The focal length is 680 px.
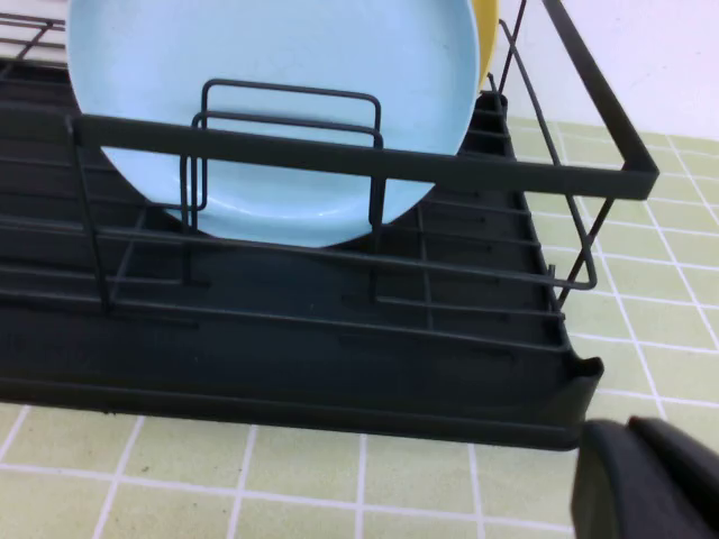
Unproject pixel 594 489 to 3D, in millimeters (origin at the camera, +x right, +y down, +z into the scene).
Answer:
(36, 31, 106)

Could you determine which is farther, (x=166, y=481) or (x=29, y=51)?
(x=29, y=51)

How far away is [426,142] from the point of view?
1.098 ft

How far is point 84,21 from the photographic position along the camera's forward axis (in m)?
0.303

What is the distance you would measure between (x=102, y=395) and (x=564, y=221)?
0.287 metres

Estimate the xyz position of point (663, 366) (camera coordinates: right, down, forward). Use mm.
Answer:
(153, 41, 344)

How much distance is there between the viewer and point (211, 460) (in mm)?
266

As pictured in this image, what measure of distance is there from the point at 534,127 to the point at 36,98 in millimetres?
341

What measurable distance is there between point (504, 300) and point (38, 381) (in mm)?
213

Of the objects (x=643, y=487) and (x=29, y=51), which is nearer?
(x=643, y=487)

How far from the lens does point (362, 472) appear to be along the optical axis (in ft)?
0.895

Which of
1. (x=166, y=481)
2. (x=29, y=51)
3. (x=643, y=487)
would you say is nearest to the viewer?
(x=643, y=487)

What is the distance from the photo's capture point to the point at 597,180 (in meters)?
0.242

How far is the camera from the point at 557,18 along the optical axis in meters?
0.346

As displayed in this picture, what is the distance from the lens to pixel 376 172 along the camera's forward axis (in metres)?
0.236

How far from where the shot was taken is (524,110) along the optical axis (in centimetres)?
52.2

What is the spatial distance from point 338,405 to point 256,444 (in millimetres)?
36

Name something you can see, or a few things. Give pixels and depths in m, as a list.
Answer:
- blue plate (282,101): 0.330 m
